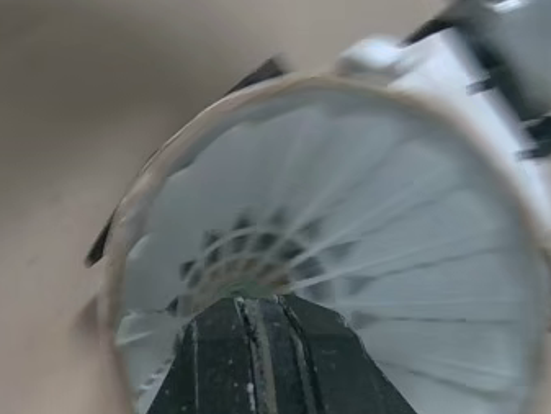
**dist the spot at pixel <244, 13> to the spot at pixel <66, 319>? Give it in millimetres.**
169mm.

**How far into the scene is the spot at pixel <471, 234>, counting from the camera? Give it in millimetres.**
119mm.

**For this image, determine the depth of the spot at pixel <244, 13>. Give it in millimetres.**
301mm.

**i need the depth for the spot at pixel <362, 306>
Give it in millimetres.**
127mm.

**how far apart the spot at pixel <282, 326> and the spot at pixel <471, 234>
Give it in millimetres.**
53mm.

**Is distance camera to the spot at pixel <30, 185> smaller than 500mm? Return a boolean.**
True

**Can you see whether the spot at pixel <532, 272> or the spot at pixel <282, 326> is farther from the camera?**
The spot at pixel <532, 272>.

